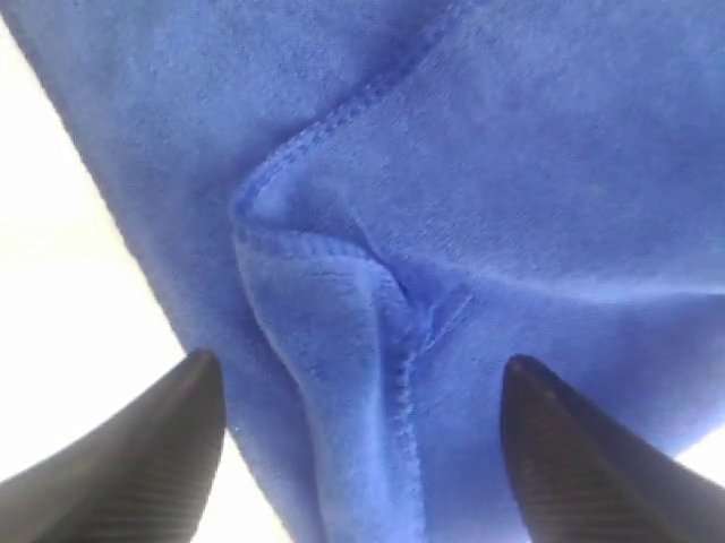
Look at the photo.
Which way is the blue towel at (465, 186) from the fingertips, left or right, and how far in m? Answer in JSON. Count left as positive. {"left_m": -0.030}
State the up/down offset of the blue towel from the gripper's pointing line in the gripper's own frame. Answer in m. Answer in JSON. Use signs: + is down. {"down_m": -0.034}
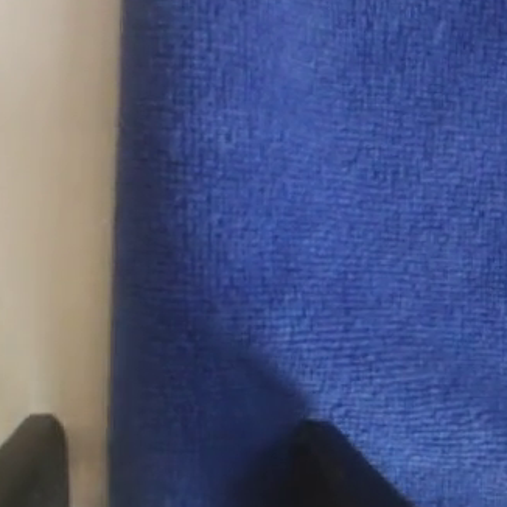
Which way is the blue towel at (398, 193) from the fingertips, left or right, and how far in m? Answer in JSON. Count left as positive. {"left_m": -0.037}
State the up/down offset of the blue towel from the gripper's pointing line in the gripper's own frame. Answer in m. Answer in JSON. Use signs: + is down. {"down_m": -0.040}
